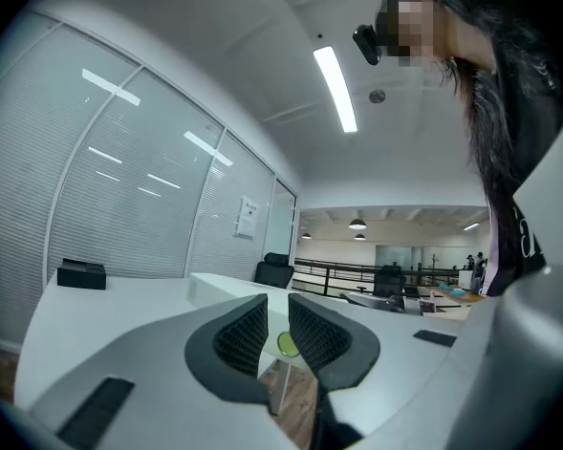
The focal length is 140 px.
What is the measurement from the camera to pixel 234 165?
150.8 cm

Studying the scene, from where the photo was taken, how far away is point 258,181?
6.171ft

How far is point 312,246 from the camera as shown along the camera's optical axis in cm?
585.1

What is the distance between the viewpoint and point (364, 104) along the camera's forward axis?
65.03 inches

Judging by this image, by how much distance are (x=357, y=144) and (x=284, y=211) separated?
2.013 meters

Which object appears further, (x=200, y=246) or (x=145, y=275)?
(x=200, y=246)

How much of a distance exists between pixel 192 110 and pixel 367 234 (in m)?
6.532

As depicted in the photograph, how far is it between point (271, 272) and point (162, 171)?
1.528m

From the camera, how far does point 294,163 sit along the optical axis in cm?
274.8

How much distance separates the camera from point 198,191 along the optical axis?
1158mm

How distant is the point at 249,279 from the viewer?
1.762 meters

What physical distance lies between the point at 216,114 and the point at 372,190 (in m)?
2.626

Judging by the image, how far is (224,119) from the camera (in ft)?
4.315

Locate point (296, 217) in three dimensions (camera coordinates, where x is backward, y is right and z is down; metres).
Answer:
(-2.878, 0.307, -0.153)

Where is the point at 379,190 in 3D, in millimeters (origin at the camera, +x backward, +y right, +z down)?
(-2268, 1749, -609)

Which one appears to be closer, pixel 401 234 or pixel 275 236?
pixel 275 236

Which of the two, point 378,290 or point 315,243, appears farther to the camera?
point 315,243

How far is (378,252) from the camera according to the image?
5533mm

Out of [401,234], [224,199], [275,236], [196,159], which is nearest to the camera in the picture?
[196,159]

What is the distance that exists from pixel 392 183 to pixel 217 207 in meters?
2.787

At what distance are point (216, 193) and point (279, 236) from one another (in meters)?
1.349

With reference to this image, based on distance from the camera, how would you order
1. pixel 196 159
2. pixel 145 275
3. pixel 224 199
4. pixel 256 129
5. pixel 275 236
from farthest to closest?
1. pixel 275 236
2. pixel 256 129
3. pixel 224 199
4. pixel 196 159
5. pixel 145 275

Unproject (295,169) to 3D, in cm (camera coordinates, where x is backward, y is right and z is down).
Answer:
(-280.4, 29.4, -112.1)
